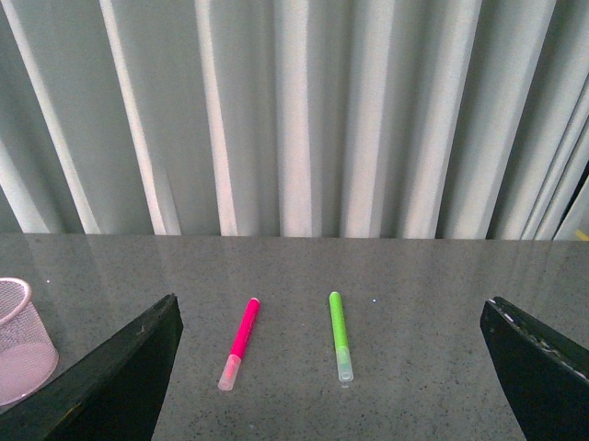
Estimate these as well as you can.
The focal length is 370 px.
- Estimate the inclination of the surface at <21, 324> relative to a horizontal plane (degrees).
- 84 deg
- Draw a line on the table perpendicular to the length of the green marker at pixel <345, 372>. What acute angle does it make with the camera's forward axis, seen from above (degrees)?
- 90 deg
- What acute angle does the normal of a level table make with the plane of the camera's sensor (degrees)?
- 27 deg
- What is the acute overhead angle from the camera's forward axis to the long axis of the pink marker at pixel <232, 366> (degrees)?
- 10 deg
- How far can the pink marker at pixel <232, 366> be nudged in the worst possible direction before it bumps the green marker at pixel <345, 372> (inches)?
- 3.6 in
